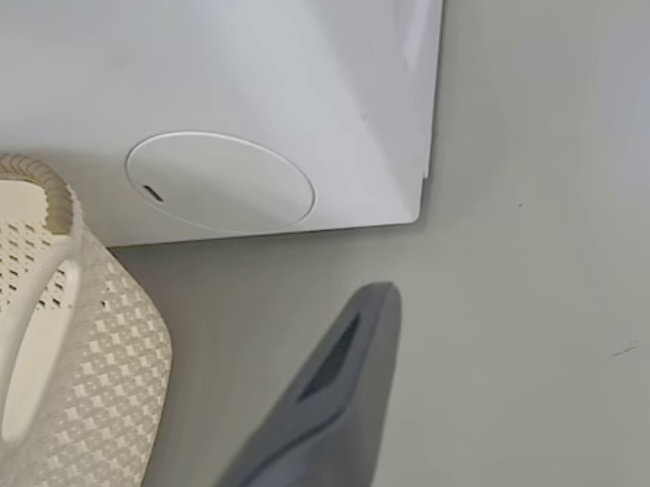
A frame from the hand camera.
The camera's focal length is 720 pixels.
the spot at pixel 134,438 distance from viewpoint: 435 millimeters.
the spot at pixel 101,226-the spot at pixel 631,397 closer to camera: The spot at pixel 631,397.
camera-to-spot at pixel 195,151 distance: 419 millimeters.
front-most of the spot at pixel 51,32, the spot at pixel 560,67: The spot at pixel 51,32.
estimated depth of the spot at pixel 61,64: 370 millimeters.
